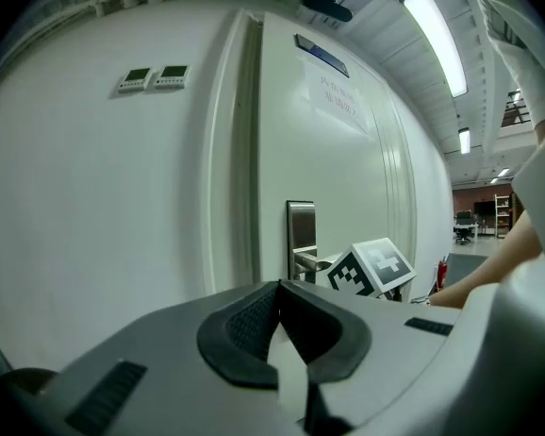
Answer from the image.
Q: camera to the point at (349, 147) distance pls
Give it in inches.
A: 15.2
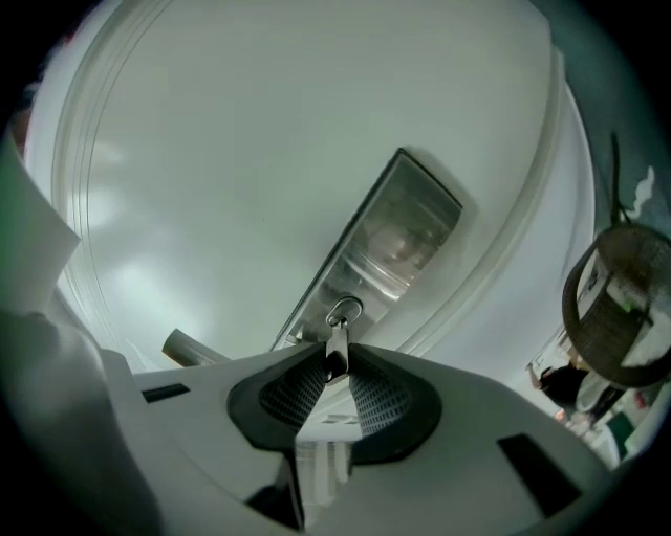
Q: camera to the point at (279, 131) distance pls
Give it in inches.
A: 2.8
